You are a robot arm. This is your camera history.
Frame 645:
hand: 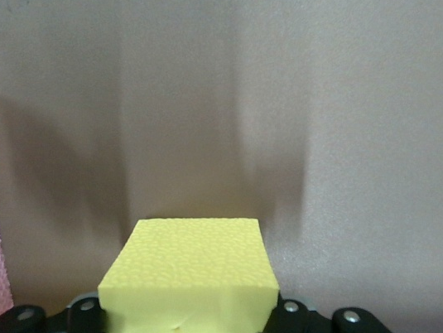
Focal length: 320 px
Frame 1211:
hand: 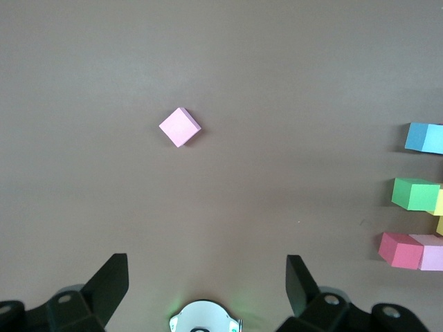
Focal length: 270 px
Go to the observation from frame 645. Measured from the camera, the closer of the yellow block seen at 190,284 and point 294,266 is the yellow block seen at 190,284.
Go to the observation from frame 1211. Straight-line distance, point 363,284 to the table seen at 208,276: 16.0 inches.
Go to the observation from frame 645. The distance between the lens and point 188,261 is 4.6 inches.
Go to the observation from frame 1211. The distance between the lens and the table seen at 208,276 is 27.9 inches.
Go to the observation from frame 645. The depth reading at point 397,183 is 6.1 inches.
